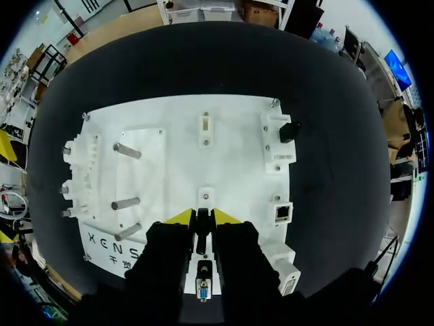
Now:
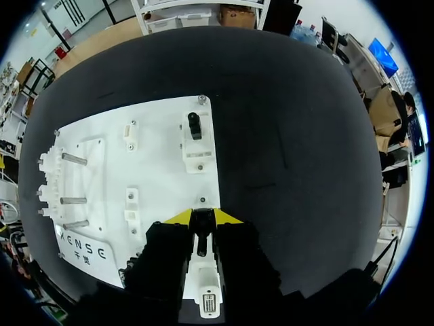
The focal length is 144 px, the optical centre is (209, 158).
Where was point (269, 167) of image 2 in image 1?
[322, 170]
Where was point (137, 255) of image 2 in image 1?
[206, 258]
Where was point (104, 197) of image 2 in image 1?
[165, 197]
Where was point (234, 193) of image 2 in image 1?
[298, 191]
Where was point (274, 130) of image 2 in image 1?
[325, 139]
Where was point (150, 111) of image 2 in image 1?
[223, 106]
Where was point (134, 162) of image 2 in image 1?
[209, 159]
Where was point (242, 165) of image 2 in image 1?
[305, 167]
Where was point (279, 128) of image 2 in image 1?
[328, 138]
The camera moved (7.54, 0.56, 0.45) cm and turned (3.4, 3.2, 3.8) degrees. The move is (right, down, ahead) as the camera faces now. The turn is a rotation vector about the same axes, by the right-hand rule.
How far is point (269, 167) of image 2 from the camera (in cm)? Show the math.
In image 1: (322, 170)
Lens distortion: too large to triangulate
Estimated depth: about 15.0 cm
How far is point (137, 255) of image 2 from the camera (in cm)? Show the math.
In image 1: (206, 258)
Lens distortion: too large to triangulate
Estimated depth: about 12.0 cm
